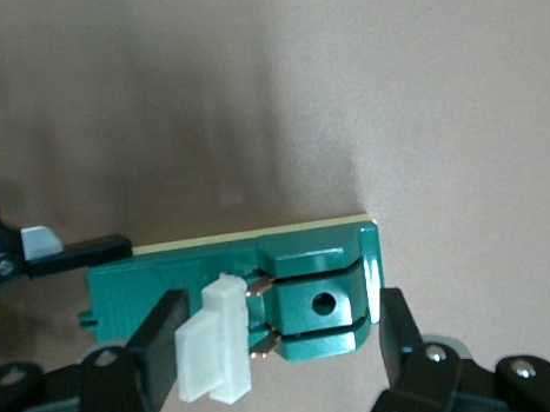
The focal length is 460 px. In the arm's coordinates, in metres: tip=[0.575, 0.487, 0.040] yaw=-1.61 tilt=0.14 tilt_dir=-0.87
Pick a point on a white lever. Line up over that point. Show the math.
White lever: pixel (217, 353)
Spot straight below the gripper: (282, 310)
Offset right in the picture ≈ -0.021 m
Offset up in the picture ≈ -0.001 m
Picture right, in the arm's axes = (cos(yaw), sin(yaw)) = (cos(-1.61), sin(-1.61)) = (-0.039, -0.999)
Picture up, in the arm's axes = (-sin(yaw), cos(yaw)) = (0.999, -0.039)
Move = offset right · picture right + offset up · picture up = -0.021 · (-0.039, -0.999) + (-0.001) · (0.999, -0.039) = (0.000, 0.021) m
New position = tip + move = (0.575, 0.487) + (0.000, 0.021) = (0.575, 0.508) m
Distance to move = √(0.000² + 0.021²) = 0.021 m
Already lined up (within 0.02 m)? 0.021 ≥ 0.02, so no
